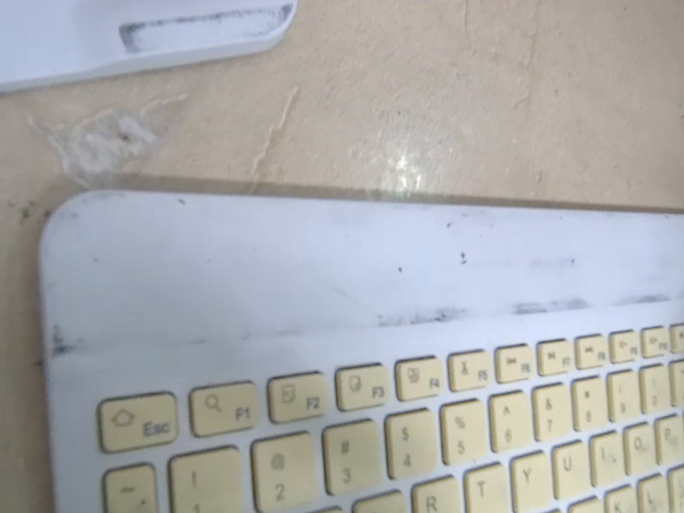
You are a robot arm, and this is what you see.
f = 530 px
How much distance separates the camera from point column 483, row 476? 0.130 metres.
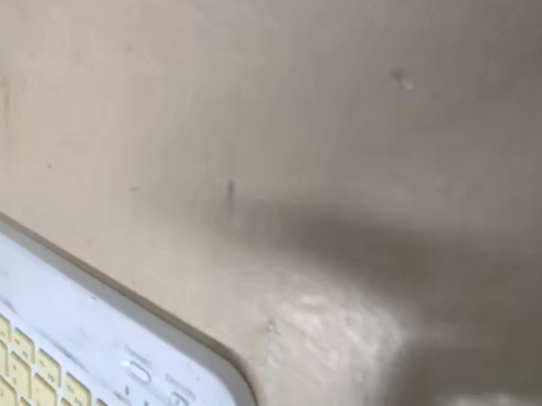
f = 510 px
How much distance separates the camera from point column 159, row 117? 0.130 metres.
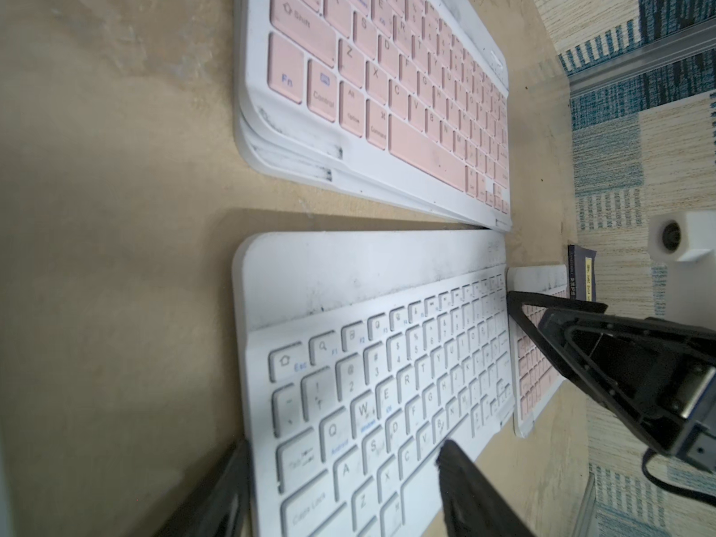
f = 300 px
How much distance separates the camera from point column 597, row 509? 0.584 metres.
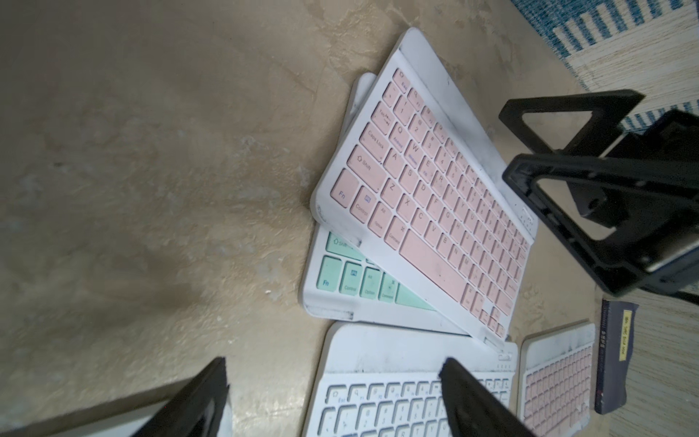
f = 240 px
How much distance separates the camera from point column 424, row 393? 0.198 metres.
